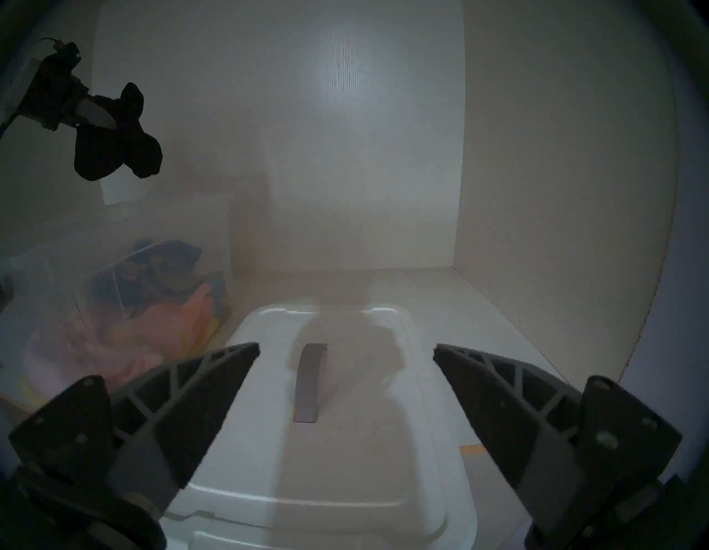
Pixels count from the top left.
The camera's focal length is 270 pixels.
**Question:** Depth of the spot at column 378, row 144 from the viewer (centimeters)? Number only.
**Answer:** 61.4

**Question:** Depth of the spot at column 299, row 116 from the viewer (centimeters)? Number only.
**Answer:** 58.8

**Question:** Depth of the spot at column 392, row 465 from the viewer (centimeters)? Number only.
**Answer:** 22.8

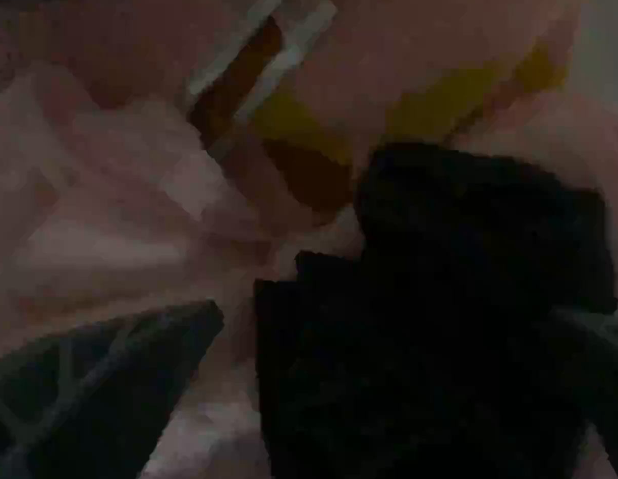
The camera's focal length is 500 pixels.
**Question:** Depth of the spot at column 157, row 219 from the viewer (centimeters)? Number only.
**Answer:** 13.4

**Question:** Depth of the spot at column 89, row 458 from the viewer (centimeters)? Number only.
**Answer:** 7.9

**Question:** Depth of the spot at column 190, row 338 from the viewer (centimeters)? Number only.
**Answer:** 10.7

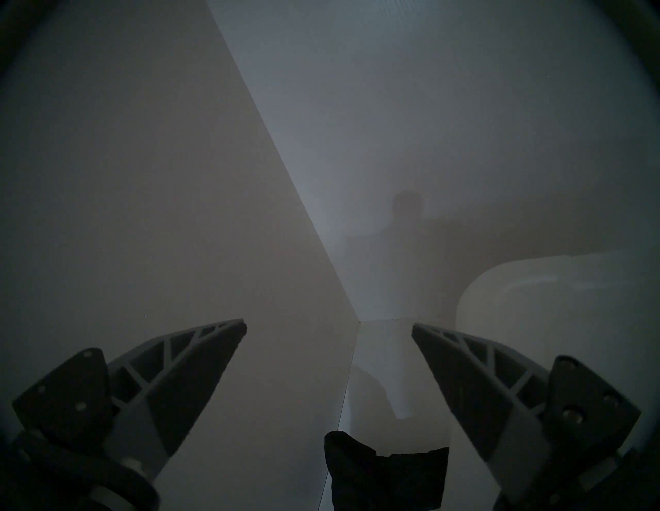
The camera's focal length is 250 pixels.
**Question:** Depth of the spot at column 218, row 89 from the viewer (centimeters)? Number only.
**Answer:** 23.2

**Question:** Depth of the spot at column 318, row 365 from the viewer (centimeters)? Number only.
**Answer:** 33.4

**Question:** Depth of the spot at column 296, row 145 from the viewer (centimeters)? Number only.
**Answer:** 30.8

